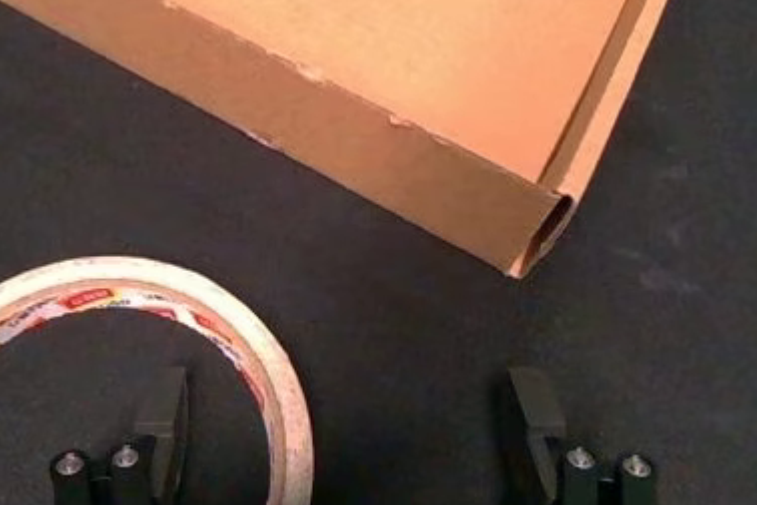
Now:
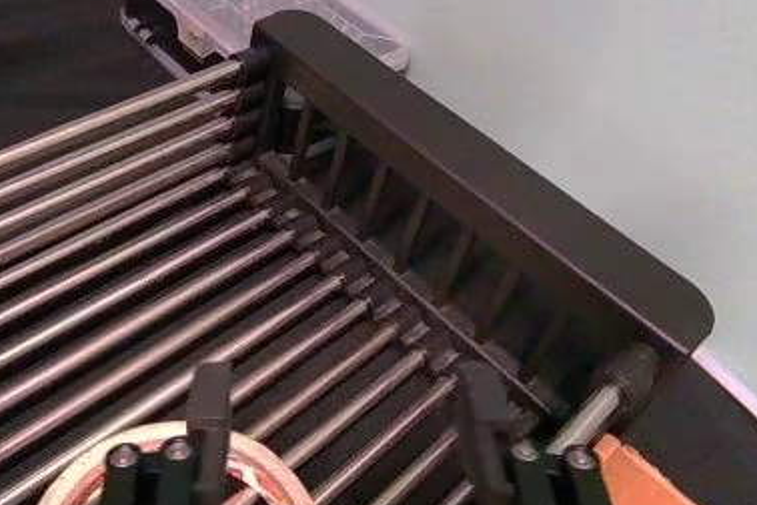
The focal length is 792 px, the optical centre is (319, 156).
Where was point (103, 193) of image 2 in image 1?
out of view
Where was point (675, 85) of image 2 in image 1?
out of view
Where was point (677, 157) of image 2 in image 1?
out of view
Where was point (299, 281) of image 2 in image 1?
out of view
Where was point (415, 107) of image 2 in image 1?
out of view
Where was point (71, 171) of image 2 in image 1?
out of view
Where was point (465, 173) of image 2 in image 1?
out of view
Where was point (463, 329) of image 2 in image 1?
out of view
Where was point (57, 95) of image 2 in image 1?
out of view
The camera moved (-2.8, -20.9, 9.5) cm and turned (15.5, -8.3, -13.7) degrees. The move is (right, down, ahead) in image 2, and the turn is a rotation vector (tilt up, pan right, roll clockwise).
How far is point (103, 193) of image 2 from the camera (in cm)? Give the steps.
Match in image 1: out of view, so can't triangulate
Depth ≈ 32.5 cm
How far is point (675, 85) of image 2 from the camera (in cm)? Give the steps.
Match in image 1: out of view, so can't triangulate
Depth ≈ 32.0 cm
